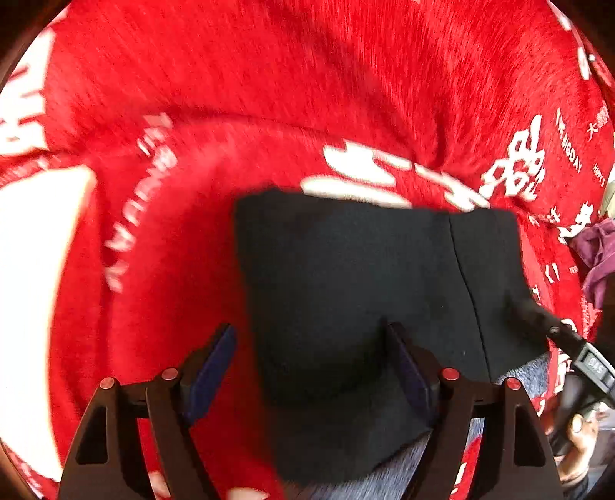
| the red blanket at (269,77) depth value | 195 mm |
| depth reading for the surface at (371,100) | 224 mm |
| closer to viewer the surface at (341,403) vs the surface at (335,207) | The surface at (341,403) |
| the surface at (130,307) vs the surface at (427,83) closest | The surface at (130,307) |
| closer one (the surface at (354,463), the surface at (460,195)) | The surface at (354,463) |
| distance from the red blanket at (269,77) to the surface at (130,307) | 253 mm |
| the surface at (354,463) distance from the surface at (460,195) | 368 mm |
